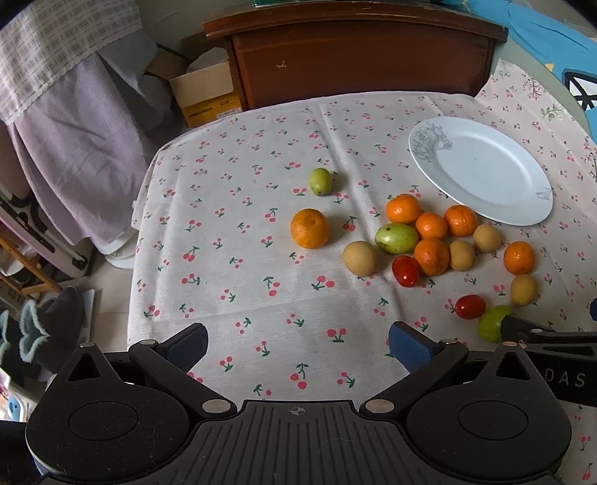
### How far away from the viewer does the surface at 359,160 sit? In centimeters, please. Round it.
31

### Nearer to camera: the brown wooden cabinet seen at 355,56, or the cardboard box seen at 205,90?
brown wooden cabinet

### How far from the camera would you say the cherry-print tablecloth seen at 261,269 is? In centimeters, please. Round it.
24

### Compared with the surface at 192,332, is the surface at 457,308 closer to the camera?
no

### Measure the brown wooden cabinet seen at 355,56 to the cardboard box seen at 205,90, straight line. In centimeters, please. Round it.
30

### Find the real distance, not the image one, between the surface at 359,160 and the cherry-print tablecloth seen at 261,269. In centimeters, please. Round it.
17

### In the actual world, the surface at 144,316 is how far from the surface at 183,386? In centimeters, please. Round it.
19

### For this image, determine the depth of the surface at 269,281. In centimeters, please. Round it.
24

